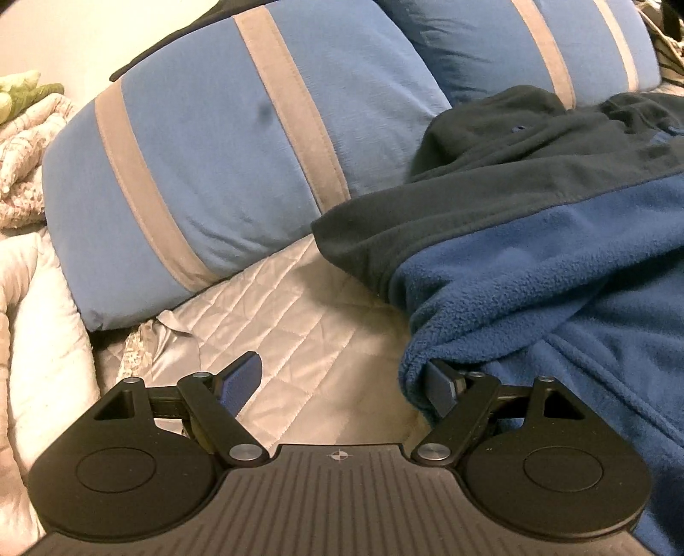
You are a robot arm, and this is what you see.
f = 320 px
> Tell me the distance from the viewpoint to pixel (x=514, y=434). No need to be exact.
Approximately 6 cm.
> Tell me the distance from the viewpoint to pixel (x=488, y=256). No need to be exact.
Approximately 15 cm.
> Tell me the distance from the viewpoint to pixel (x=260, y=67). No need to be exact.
Approximately 28 cm.
